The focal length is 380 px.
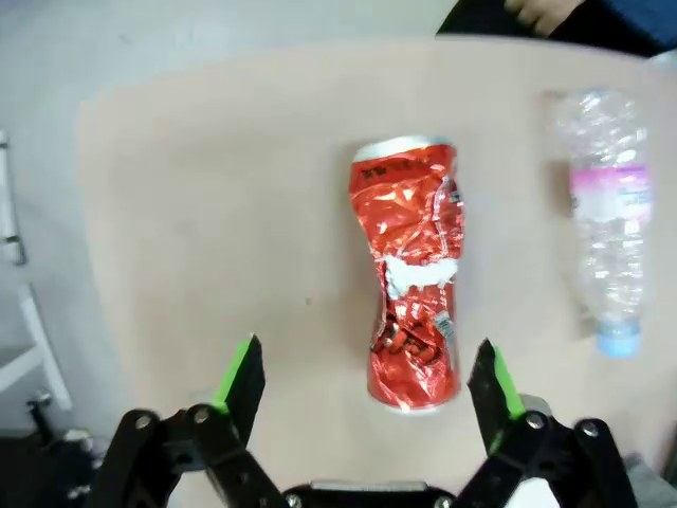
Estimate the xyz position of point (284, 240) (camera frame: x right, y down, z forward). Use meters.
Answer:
(-0.030, -0.010, 0.211)

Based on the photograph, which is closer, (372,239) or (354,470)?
(372,239)

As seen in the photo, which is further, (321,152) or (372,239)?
(321,152)

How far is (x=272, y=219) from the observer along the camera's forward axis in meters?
0.21

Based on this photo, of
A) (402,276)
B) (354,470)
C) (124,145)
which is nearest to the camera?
(402,276)

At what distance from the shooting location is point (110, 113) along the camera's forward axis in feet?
0.63

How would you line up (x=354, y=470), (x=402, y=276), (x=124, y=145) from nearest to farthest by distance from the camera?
(x=402, y=276) → (x=124, y=145) → (x=354, y=470)

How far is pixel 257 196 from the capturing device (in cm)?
20.6

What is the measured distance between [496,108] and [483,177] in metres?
0.04

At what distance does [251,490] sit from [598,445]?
0.09 metres

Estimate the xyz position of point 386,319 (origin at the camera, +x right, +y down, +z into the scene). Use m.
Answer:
(0.022, 0.028, 0.176)

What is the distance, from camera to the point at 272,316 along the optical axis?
0.714ft

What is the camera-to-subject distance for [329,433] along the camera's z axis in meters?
0.23

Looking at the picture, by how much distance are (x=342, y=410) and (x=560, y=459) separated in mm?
164

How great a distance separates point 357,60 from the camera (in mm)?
197

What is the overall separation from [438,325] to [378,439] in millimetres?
110

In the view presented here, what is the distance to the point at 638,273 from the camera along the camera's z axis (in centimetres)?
18.3

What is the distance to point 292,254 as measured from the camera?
0.21 m

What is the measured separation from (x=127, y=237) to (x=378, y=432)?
0.656ft

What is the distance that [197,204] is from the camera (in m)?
0.20

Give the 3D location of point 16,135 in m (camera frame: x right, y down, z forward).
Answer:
(-0.671, -0.257, 0.563)

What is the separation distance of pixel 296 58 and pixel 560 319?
9.26 inches

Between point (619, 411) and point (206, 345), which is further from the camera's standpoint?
point (619, 411)
